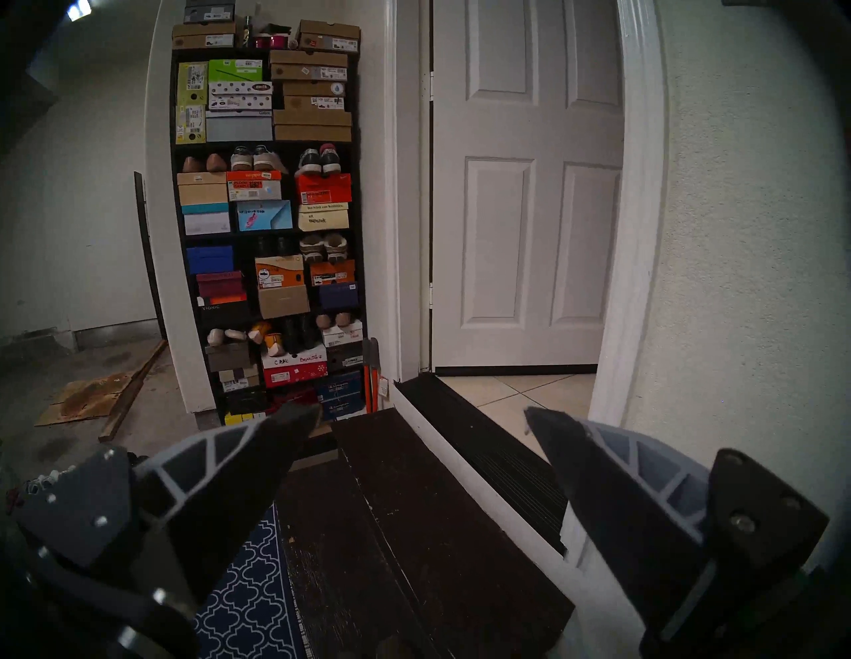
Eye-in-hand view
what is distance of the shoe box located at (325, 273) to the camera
54.7 in or so.
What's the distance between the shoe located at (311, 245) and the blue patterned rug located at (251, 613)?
About 52.4 in, straight-line.
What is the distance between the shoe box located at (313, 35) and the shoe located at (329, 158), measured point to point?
That's roughly 20.1 in.
